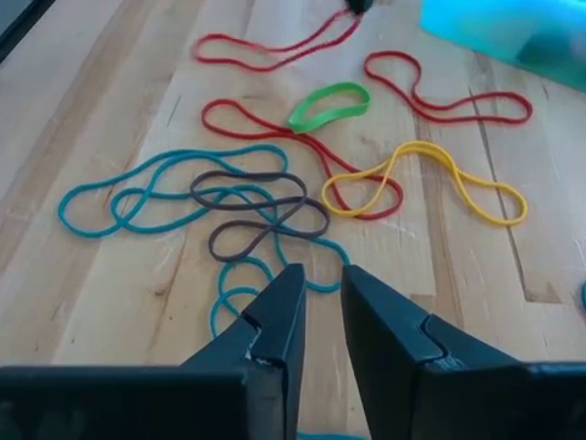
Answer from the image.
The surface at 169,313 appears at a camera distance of 19.0 cm.
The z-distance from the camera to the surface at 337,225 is 21.9 cm.
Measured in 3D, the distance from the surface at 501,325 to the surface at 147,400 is 19.1 cm.
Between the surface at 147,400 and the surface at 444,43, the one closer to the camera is the surface at 147,400.
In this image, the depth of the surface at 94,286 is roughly 19.9 cm.
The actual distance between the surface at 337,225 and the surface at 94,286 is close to 12.9 cm.
